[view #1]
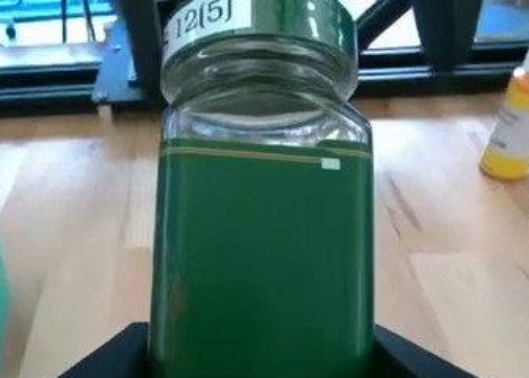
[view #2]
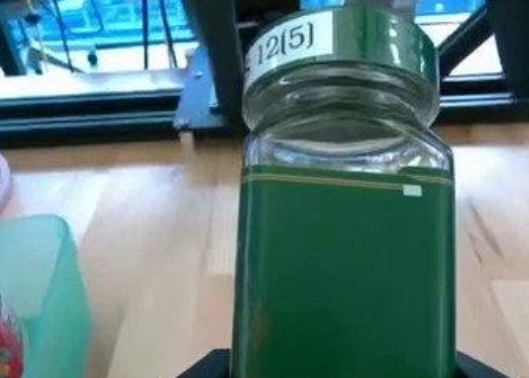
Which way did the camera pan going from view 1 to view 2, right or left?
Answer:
left
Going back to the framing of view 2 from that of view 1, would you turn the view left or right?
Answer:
left
